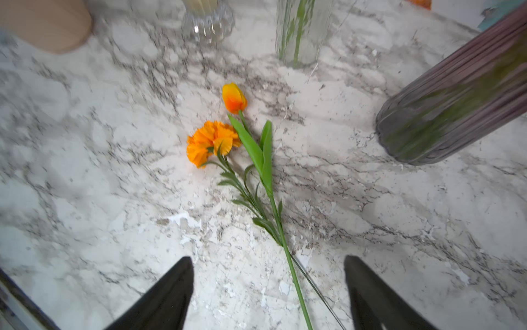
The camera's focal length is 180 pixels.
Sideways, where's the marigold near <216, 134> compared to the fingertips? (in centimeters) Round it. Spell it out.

Six centimetres left

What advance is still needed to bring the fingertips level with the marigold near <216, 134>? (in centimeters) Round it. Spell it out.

Seventeen centimetres

